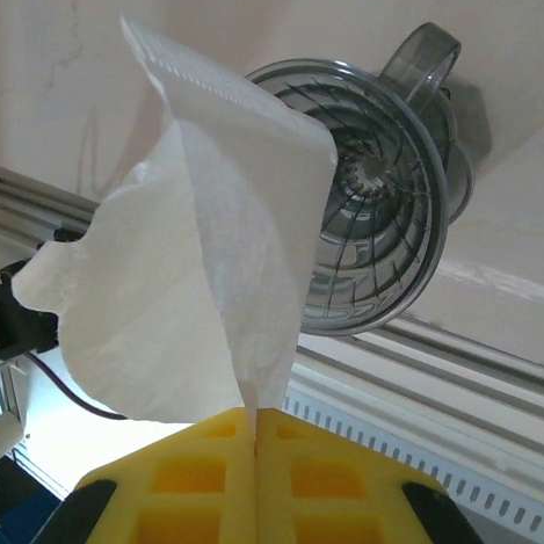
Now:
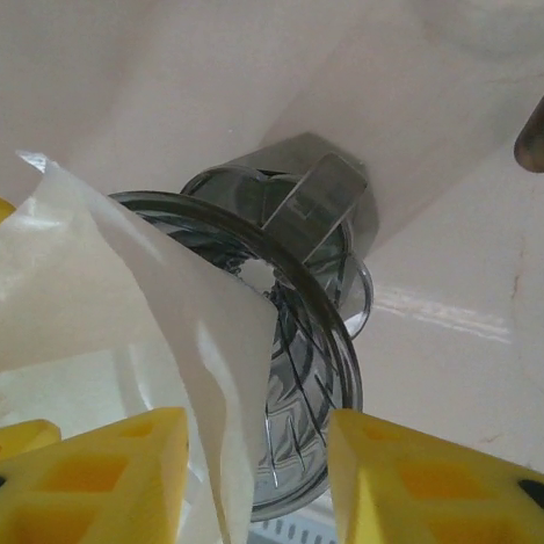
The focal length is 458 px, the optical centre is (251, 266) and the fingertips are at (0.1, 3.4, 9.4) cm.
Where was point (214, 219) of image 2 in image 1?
[337, 72]
